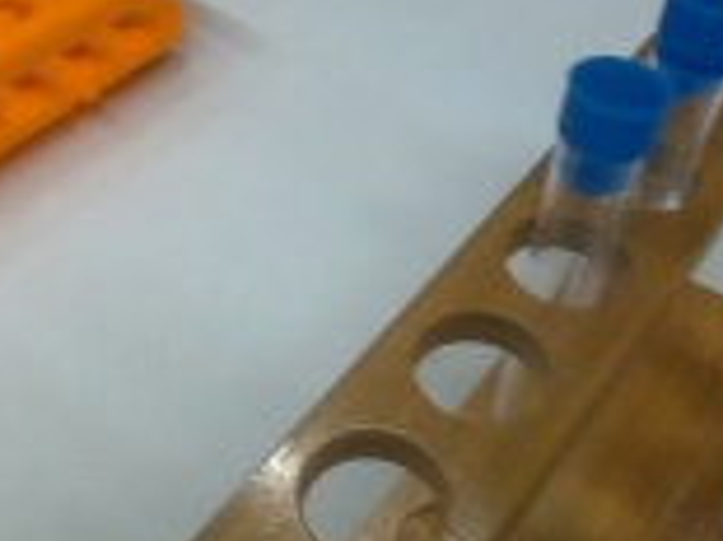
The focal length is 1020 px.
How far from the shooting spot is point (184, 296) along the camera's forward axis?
0.292 metres

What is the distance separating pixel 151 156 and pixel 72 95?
0.033m

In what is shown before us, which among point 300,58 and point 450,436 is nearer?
point 450,436

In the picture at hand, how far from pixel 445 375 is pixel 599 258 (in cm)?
9.4

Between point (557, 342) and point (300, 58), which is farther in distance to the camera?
point (300, 58)

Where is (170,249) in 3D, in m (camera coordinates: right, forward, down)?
(-0.058, 0.303, -0.006)

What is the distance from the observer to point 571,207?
18.3cm

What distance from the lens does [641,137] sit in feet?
0.549

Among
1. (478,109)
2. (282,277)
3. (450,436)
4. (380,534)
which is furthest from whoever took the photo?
(478,109)

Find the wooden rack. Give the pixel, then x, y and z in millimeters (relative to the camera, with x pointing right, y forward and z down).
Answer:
(426, 464), at (9, 166, 30)

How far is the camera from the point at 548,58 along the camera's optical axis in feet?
1.211

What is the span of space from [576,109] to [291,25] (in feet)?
0.747

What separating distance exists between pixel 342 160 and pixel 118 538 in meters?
0.143

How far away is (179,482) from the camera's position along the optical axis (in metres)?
0.254

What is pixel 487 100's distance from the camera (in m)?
0.353

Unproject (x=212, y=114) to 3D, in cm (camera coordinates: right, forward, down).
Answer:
(-5.2, 34.4, -5.4)

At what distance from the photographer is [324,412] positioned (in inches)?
6.64

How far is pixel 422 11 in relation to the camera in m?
0.386
